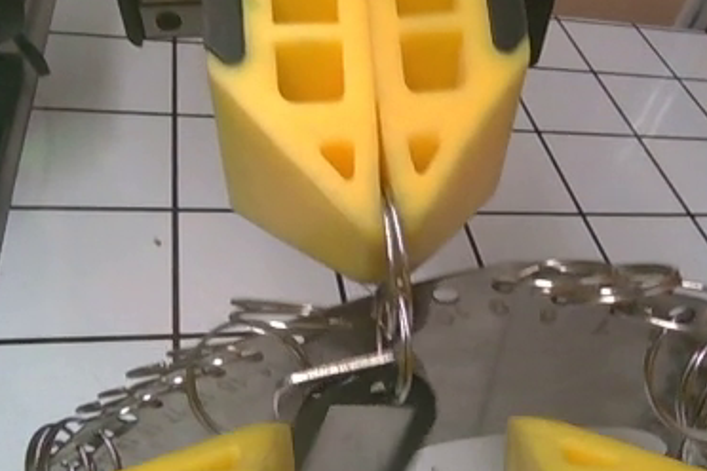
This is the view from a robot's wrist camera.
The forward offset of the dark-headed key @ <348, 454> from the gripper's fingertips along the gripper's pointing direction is 0.8 in.
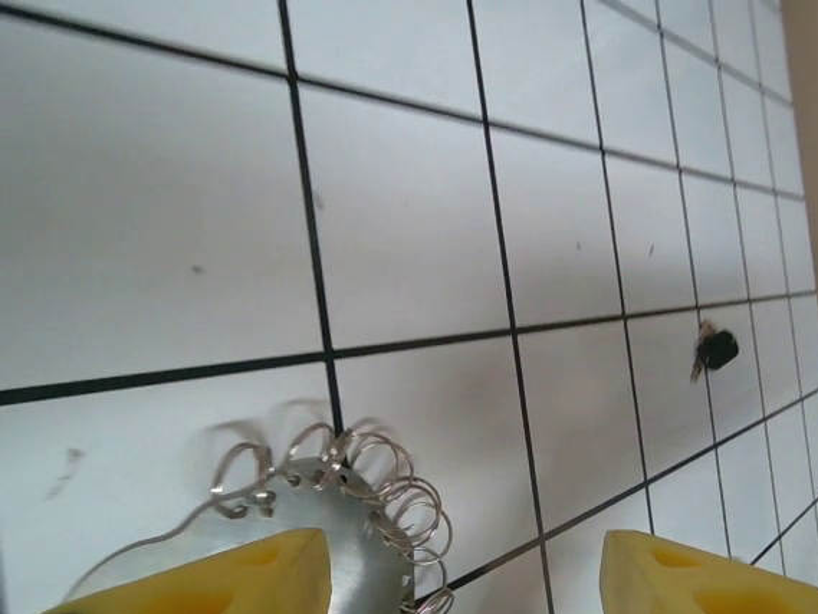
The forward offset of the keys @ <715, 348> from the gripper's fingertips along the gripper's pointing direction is 11.5 in.
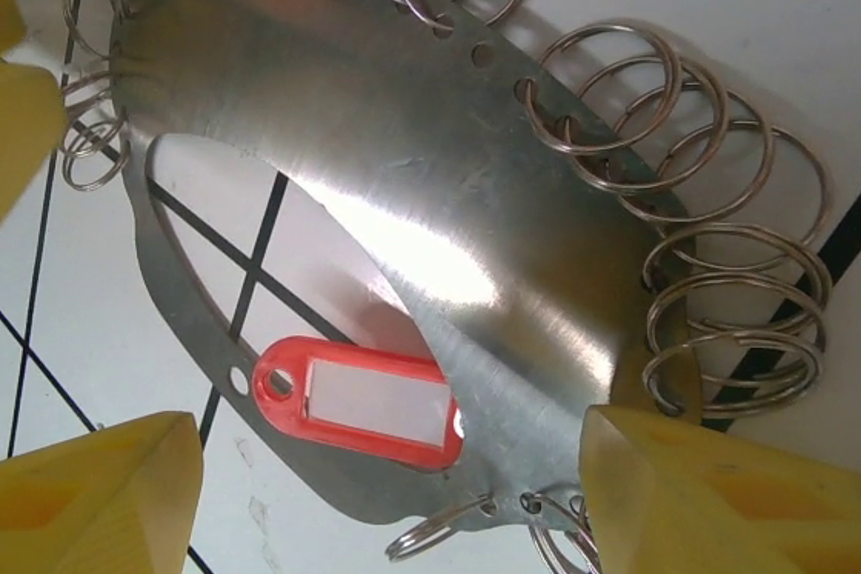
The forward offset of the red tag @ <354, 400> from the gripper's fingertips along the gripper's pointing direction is 1.2 in.
